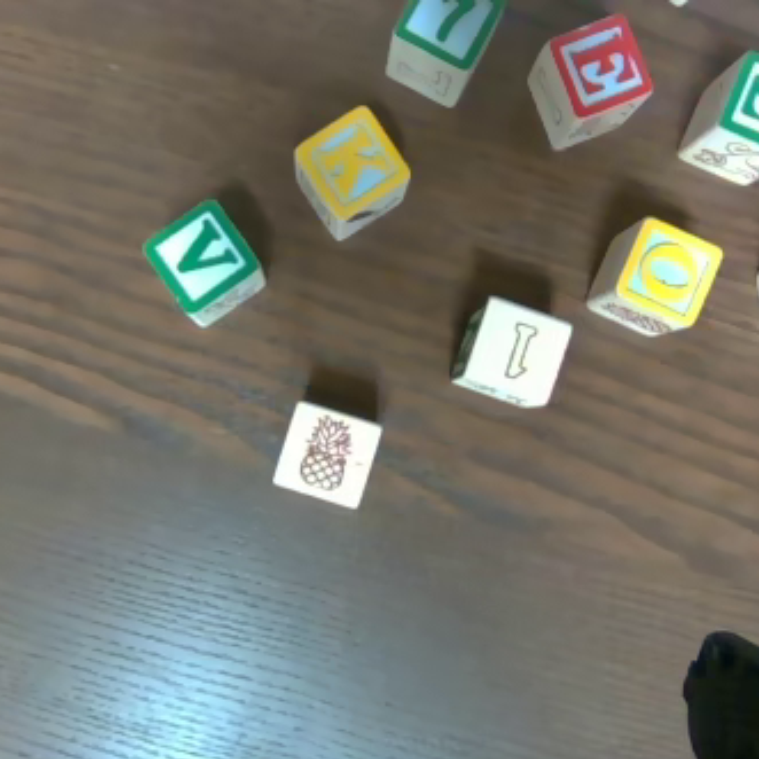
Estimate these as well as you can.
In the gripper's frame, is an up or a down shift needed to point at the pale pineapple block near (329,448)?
down
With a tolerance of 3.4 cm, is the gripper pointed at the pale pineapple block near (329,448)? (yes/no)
no
